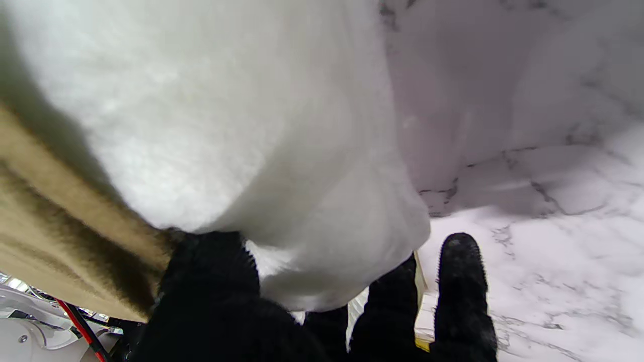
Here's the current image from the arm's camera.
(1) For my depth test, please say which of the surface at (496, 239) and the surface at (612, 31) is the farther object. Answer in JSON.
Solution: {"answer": "surface at (496, 239)"}
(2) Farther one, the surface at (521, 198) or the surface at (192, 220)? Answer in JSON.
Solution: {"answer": "surface at (521, 198)"}
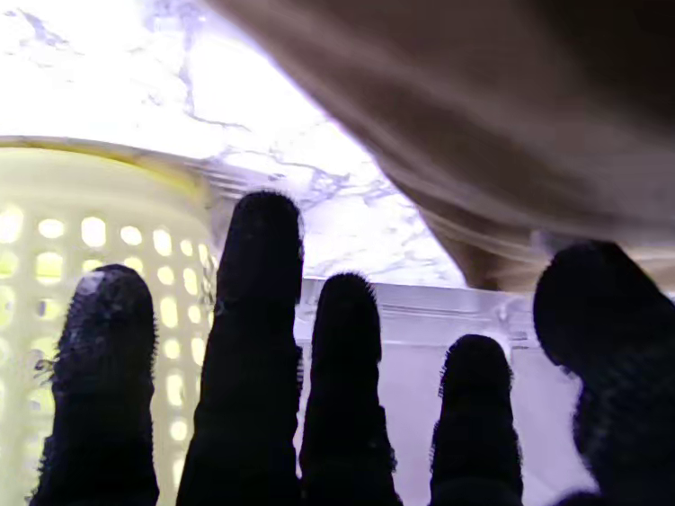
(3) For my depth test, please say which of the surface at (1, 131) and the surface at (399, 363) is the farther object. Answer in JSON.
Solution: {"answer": "surface at (399, 363)"}
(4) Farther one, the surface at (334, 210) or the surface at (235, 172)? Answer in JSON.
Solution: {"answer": "surface at (334, 210)"}
